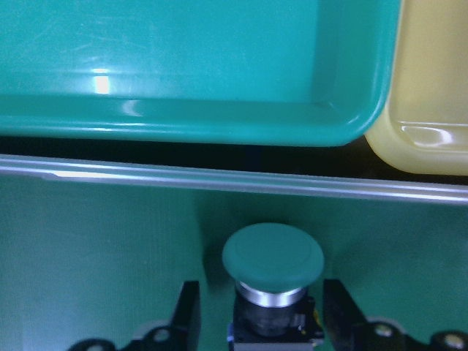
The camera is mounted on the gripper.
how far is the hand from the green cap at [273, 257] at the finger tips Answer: It measures 3.4 cm.
